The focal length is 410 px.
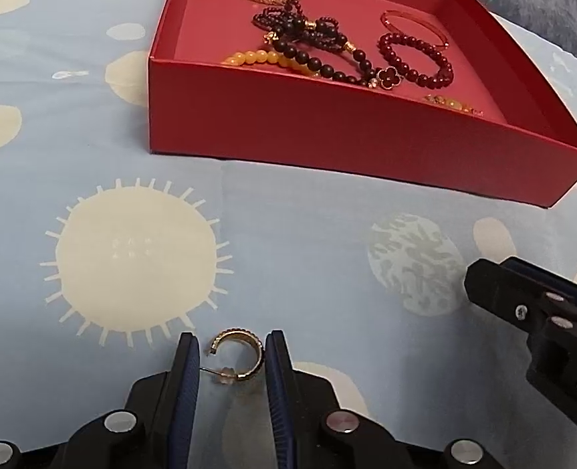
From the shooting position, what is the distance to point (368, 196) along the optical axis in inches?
7.41

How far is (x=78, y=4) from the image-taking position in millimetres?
228

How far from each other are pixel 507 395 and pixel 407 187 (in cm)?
11.0

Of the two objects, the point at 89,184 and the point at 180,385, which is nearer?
the point at 180,385

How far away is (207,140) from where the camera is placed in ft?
0.547

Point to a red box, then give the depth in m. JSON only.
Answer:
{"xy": [330, 130], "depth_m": 0.167}

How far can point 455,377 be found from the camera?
0.493 feet

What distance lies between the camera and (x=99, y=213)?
148 millimetres

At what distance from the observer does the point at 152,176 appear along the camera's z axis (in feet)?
0.535

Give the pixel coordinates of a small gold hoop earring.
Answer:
(236, 332)

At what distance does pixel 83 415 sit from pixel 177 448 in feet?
0.171

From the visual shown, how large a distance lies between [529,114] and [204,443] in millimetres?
277

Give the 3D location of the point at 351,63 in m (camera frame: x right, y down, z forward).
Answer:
(0.044, -0.111, 0.252)

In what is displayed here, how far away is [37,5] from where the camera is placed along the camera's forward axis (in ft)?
0.722

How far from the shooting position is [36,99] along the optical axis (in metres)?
0.171

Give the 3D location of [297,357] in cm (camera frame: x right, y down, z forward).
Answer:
(0.4, 4.3, 13.9)

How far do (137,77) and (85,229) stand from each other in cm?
9.8

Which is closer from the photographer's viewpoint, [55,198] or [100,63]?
[55,198]

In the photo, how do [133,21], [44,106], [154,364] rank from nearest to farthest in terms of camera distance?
[154,364], [44,106], [133,21]
